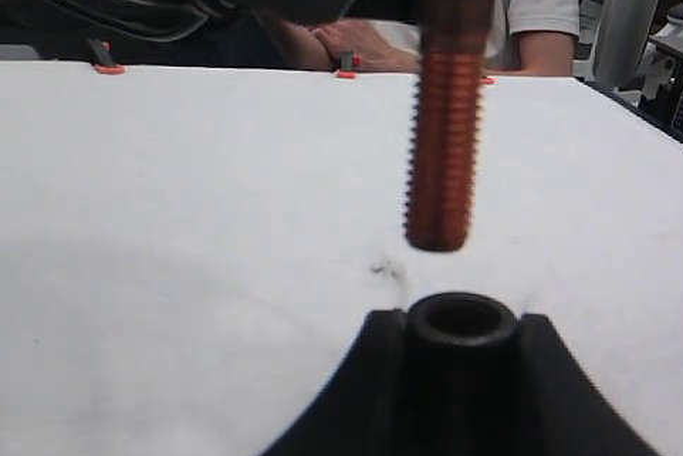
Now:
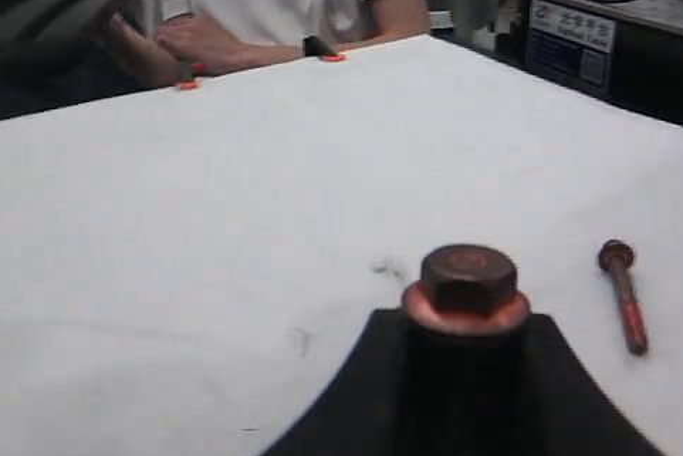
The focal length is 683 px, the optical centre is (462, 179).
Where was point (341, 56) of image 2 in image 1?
[489, 79]
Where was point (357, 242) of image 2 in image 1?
[487, 263]
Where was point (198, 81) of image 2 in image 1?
[353, 75]
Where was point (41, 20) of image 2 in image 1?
moved
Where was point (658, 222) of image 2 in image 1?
out of view
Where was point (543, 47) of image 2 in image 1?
out of view
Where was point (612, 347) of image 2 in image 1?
out of view
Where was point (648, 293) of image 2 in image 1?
out of view
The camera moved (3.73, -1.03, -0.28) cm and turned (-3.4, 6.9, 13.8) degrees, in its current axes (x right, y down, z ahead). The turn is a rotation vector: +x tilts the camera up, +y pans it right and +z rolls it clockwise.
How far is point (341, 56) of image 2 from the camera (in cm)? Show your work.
Same point in image 1: (489, 79)
Lens distortion: small
Corrected for the turn = (489, 79) rotated by (3.4, -6.9, -13.8) degrees = (377, 43)
Disparity in x = 377 - 341 = 36 px
Pixels from centre = 377 - 462 = -85 px
Depth = (focal length * move right - pixels from centre * move ahead) / disparity = (683 * 3.73 - (-85) * (-0.28)) / 36 = (2547.59 - 23.8) / 36 = 2523.79 / 36 = 70.1 cm
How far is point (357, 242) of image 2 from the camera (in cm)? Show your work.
Same point in image 1: (487, 263)
Lens distortion: small
Corrected for the turn = (487, 263) rotated by (3.4, -6.9, -13.8) degrees = (420, 224)
Disparity in x = 420 - 357 = 63 px
Pixels from centre = 420 - 462 = -42 px
Depth = (focal length * move right - pixels from centre * move ahead) / disparity = (683 * 3.73 - (-42) * (-0.28)) / 63 = (2547.59 - 11.76) / 63 = 2535.83 / 63 = 40.3 cm
